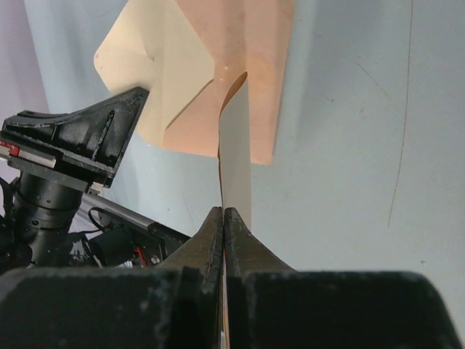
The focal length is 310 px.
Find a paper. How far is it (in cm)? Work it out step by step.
Position in the image: (152, 56)
Edges: (114, 94), (198, 36)
Span in pixels = sqrt((198 - 114)^2 + (94 - 36)^2) = 102 px
Actual span: about 9.5 cm
Distance from the camera = focal length * actual span / span in pixels = 310 * 9.5 / 102 = 28.9 cm
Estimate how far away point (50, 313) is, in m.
0.032
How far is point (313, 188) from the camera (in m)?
0.284
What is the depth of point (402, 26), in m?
0.202
